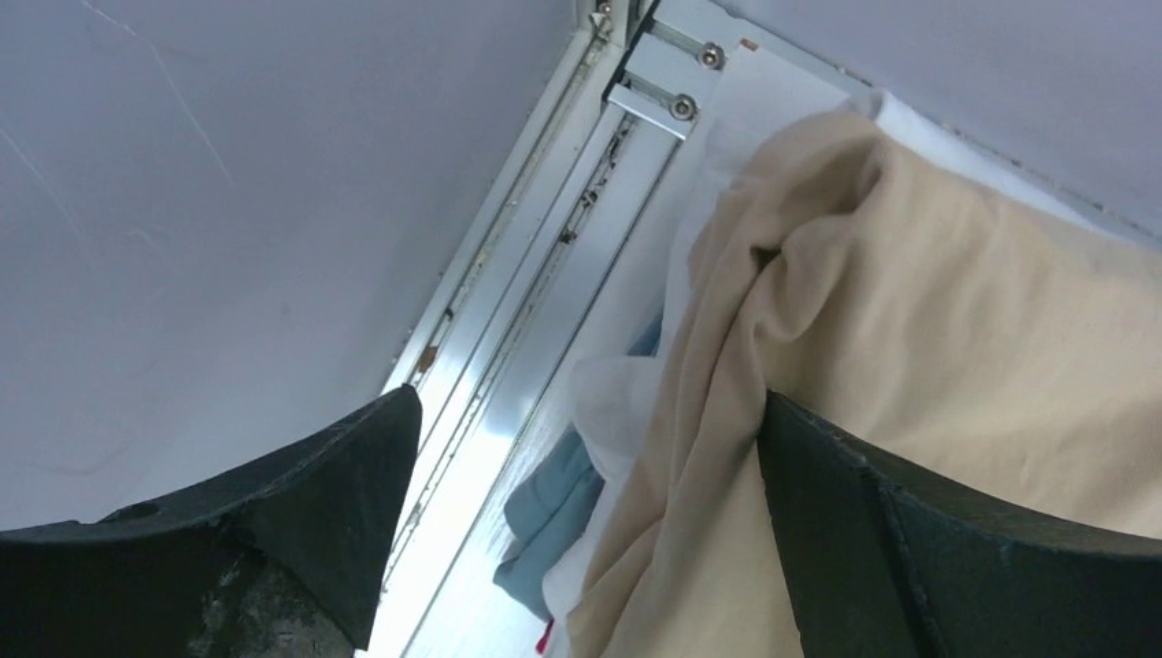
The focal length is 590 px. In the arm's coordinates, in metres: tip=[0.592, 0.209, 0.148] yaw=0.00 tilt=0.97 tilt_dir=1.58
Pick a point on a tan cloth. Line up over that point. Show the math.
Tan cloth: at (950, 321)
Where the gripper would land: (587, 399)
Offset right in the image ≈ 0.093 m
Offset up in the image ≈ 0.022 m
Image right, in the arm's axes = (cos(yaw), sin(yaw)) = (cos(0.00), sin(0.00)) = (1.000, 0.000)
Image up, in the arm's axes = (-sin(yaw), cos(yaw)) = (0.000, 1.000)
Move = offset right × image right + offset up × image up = 0.093 × (1.000, 0.000) + 0.022 × (0.000, 1.000) = (0.093, 0.022) m
Goal = tip + move = (0.592, 0.209) + (0.093, 0.022) = (0.685, 0.231) m
Length of the move = √(0.093² + 0.022²) = 0.096 m
Lined up to begin with (within 0.02 m)? 0.096 ≥ 0.02, so no
